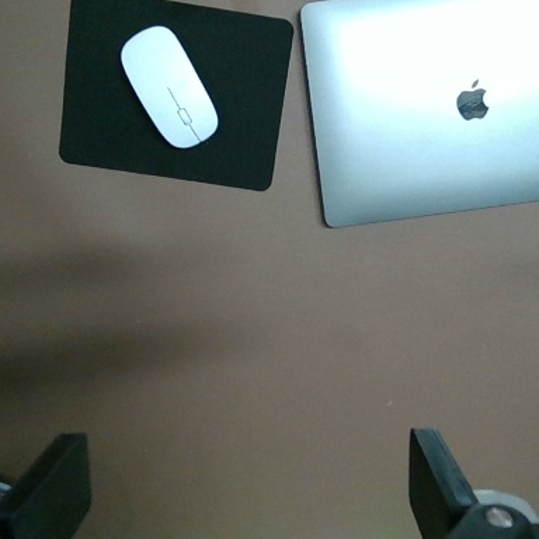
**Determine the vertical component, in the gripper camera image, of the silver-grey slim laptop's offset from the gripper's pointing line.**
up by 16.3 centimetres

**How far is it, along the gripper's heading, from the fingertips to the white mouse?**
about 34.1 centimetres

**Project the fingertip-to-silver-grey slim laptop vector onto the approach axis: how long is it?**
about 36.6 centimetres

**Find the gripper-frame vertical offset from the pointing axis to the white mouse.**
up by 17.4 centimetres

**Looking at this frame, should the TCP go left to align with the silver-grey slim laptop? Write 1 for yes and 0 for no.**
0

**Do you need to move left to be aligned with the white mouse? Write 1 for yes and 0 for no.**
1

